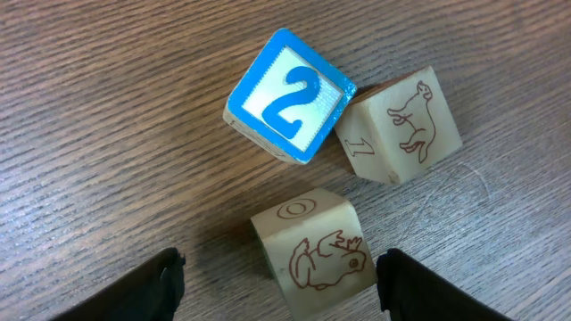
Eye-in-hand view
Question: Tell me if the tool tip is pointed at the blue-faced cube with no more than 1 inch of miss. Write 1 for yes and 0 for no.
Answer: 0

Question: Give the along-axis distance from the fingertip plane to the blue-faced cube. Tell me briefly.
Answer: 0.5 inches.

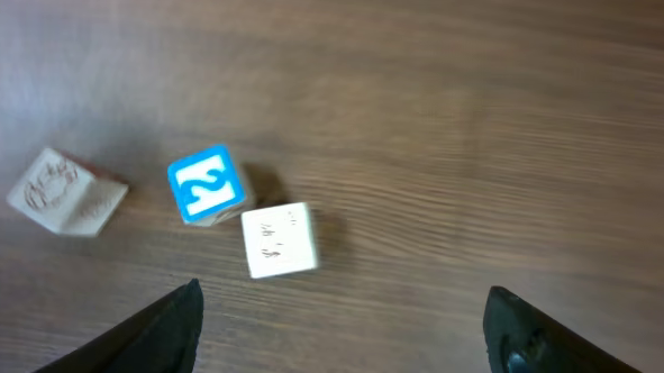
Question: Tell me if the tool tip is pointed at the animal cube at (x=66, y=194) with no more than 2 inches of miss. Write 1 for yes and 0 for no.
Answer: 0

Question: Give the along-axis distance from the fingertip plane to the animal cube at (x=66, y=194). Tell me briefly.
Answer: 2.8 inches.

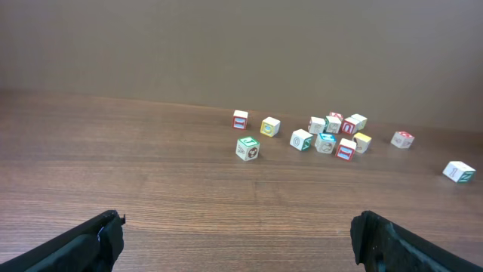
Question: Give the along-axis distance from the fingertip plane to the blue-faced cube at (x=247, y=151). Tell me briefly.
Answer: 11.8 inches.

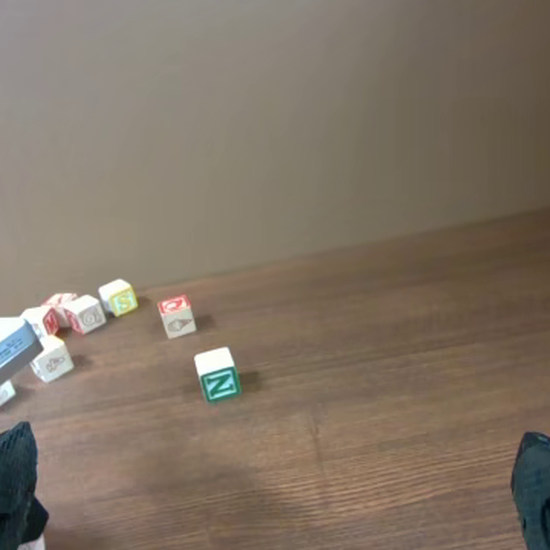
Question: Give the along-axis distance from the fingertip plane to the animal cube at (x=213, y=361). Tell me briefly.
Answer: 10.6 inches.

